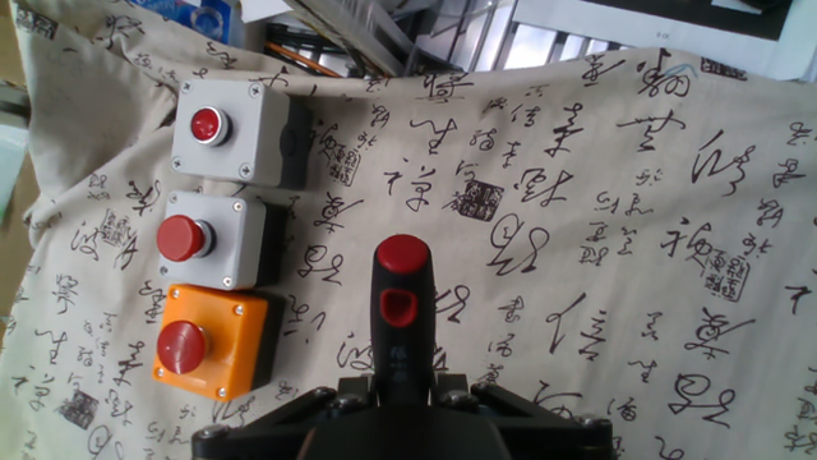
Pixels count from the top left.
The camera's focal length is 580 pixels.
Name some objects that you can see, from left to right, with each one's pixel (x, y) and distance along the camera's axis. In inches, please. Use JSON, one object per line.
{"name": "orange push button box", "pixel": [218, 345], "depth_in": 17.8}
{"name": "white paper", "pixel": [790, 56], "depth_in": 15.9}

